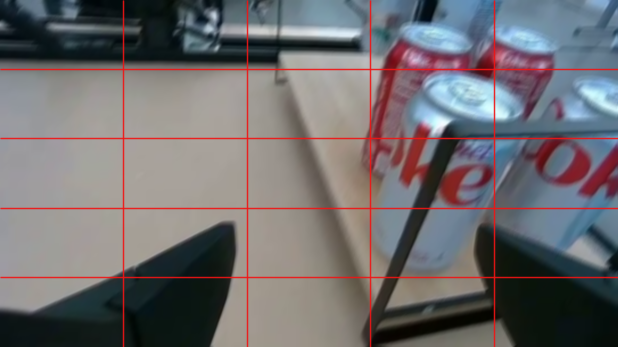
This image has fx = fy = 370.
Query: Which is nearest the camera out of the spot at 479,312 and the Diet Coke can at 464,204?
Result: The Diet Coke can at 464,204
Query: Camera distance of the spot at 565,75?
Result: 285.9 centimeters
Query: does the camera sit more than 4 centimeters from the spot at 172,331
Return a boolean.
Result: True
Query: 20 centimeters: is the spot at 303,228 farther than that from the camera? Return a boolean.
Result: True
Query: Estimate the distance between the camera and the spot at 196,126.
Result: 44.5 centimeters
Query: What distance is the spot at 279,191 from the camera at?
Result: 37.0 centimeters
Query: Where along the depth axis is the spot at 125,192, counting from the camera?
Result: 34.8 centimeters
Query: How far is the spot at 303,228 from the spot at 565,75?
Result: 336.6 centimeters
